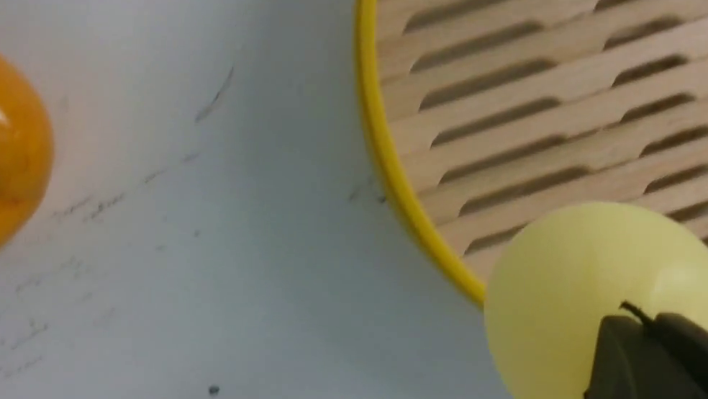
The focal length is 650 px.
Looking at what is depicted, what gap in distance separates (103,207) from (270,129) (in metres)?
0.076

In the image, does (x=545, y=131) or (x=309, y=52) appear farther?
(x=309, y=52)

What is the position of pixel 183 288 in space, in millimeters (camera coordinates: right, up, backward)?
(-71, -37, -276)

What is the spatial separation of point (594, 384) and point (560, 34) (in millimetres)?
152

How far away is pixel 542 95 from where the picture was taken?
23.0cm

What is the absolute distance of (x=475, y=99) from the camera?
231 mm

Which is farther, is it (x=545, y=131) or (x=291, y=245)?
(x=291, y=245)

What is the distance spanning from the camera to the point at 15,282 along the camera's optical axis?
0.278 metres

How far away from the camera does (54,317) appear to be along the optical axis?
27.8 centimetres

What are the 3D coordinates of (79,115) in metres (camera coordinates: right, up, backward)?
(-0.113, 0.035, -0.276)

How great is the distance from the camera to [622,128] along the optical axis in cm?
23.1

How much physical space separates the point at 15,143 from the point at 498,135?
0.549 feet

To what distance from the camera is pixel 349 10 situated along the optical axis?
10.72 inches

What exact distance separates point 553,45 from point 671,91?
4.6cm

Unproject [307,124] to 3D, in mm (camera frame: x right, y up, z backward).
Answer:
(-19, 32, -274)

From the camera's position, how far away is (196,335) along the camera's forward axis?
27.6cm

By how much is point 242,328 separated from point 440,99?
4.99 inches

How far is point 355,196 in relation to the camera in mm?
274

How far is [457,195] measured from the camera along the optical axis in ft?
0.768

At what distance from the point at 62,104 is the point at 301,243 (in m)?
0.113
